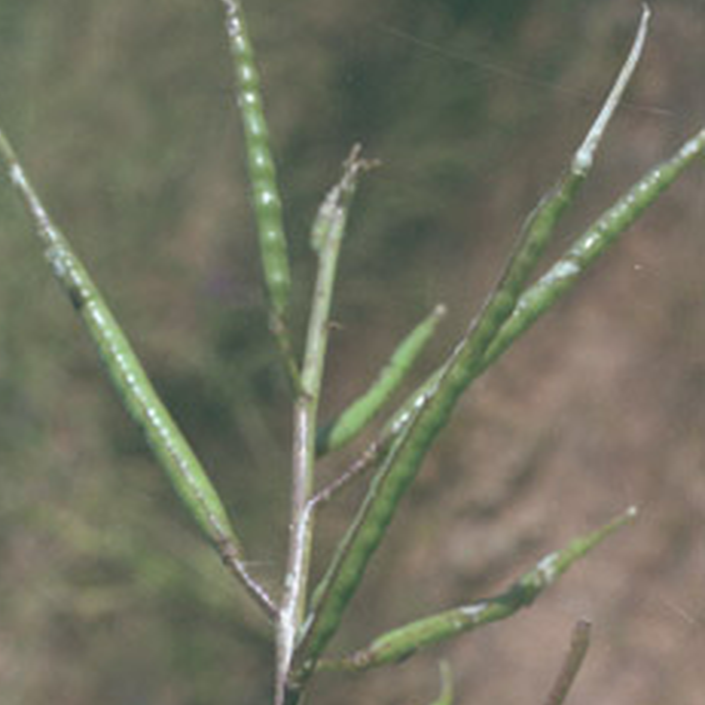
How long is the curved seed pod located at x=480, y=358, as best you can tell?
5.5cm

